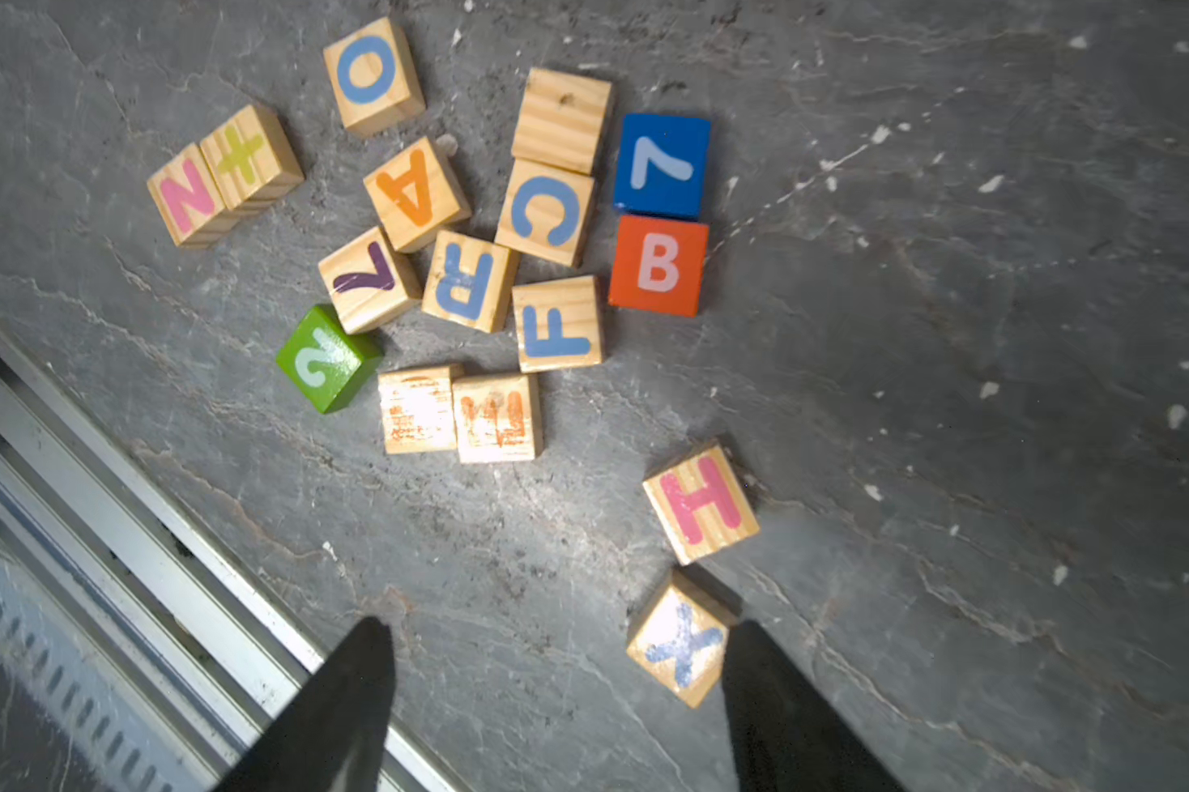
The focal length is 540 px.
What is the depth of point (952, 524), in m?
0.18
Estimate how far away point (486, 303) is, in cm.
19.8
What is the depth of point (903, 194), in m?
0.18
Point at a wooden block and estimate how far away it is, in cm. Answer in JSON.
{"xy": [693, 491], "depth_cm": 18.4}
